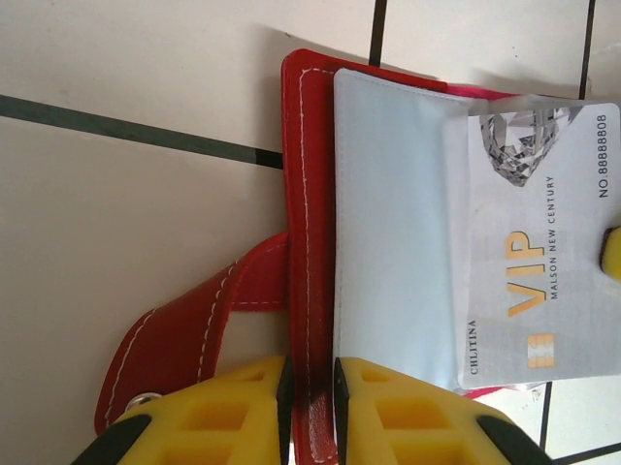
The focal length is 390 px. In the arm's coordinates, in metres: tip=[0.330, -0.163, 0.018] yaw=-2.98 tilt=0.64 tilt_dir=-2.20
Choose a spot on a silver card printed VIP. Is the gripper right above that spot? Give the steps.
Silver card printed VIP: pixel (539, 281)
Where the gripper would land: (309, 370)
Gap right in the picture ≈ 0.072 m
Gap up in the picture ≈ 0.019 m
Picture right, in the arm's axes = (cos(yaw), sin(yaw)) = (cos(-2.98), sin(-2.98)) = (-0.987, -0.161)
Picture up, in the arm's axes = (-sin(yaw), cos(yaw)) = (0.161, -0.987)
Move = gap right × picture right + gap up × picture up = 0.072 × (-0.987, -0.161) + 0.019 × (0.161, -0.987) = (-0.068, -0.030) m
Goal = tip + move = (0.330, -0.163) + (-0.068, -0.030) = (0.262, -0.193) m
Distance to move = √((-0.068)² + (-0.030)²) = 0.074 m
Lined up (within 0.02 m)? 0.074 ≥ 0.02, so no
